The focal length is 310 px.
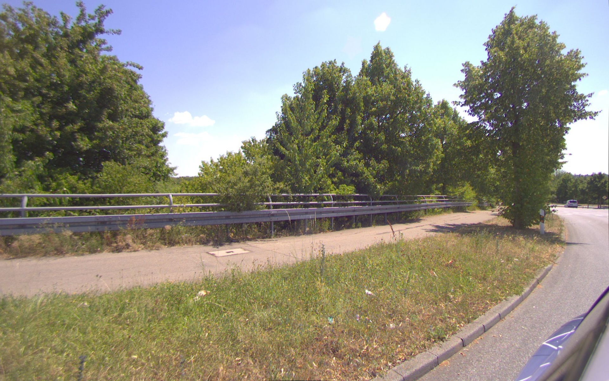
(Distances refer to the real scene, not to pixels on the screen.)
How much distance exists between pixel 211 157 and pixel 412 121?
9.87 meters

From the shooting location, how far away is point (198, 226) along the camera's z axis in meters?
8.03

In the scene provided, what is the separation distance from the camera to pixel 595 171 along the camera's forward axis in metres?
71.7

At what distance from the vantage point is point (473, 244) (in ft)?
24.6

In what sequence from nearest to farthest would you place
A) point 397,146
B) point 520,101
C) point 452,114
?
point 520,101
point 397,146
point 452,114

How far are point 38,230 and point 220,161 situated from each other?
15.4 feet

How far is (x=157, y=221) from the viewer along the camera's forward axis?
7003mm

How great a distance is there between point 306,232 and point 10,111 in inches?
315

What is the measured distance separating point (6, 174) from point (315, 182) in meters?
7.65

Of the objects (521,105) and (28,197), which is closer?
(28,197)

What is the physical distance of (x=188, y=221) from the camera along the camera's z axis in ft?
24.1

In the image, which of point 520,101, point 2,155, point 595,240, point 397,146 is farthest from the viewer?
point 397,146

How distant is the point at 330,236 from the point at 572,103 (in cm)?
998

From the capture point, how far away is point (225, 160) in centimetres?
959

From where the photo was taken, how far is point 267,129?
14.4 meters

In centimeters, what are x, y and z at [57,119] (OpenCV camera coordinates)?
(-680, -181, 881)

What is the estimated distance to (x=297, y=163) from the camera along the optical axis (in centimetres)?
988

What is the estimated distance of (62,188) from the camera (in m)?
7.74

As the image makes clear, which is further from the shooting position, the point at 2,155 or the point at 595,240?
the point at 595,240

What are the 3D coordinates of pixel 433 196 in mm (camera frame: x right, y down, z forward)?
(8402, 550, 19863)

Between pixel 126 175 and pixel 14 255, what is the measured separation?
290 cm

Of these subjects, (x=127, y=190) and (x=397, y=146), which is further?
(x=397, y=146)

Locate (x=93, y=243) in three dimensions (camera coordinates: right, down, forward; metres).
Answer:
(-3.98, 1.06, 6.06)
